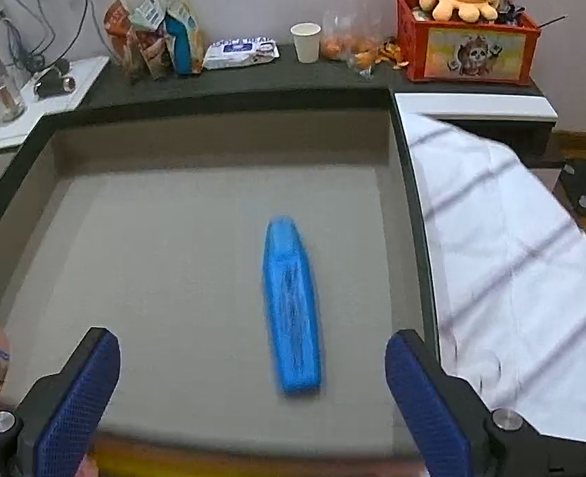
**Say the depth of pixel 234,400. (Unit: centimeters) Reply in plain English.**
Looking through the camera, pixel 234,400 is about 21.0 cm away.

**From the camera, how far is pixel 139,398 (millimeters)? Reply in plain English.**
The estimated depth of pixel 139,398 from the camera is 212 mm.

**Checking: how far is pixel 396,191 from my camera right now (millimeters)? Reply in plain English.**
The z-distance from the camera to pixel 396,191 is 270 mm.

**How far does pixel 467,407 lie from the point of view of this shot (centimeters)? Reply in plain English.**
Pixel 467,407 is at a depth of 8.0 cm.

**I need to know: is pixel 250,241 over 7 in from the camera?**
yes

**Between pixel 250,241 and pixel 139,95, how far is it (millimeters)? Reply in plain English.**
A straight line from pixel 139,95 to pixel 250,241 would be 896 mm long.

